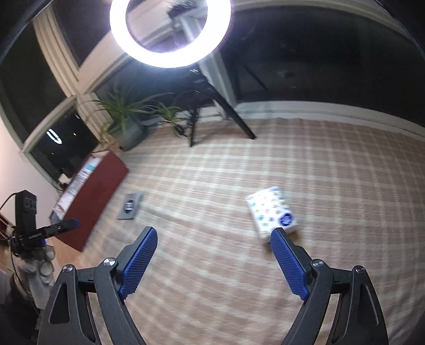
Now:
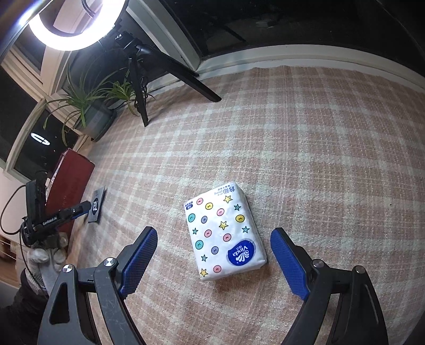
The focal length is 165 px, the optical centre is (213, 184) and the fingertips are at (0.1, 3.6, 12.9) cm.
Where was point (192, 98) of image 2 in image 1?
[233, 132]
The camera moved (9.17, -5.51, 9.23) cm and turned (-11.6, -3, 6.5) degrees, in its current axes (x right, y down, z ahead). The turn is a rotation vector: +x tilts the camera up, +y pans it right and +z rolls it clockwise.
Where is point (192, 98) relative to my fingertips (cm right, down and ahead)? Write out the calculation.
Match in image 1: (233, 132)
Lens distortion: too large to triangulate
Depth ≈ 28.6 cm
Right of the camera ≈ -3.9 cm
Down from the camera ≈ -16.7 cm
Offset = (right, down, depth) − fingertips = (-3.9, -16.7, 28.6) − (0.1, 3.6, 12.9) = (-4.0, -20.3, 15.7) cm
If I closed now, would that point be between the fingertips? no
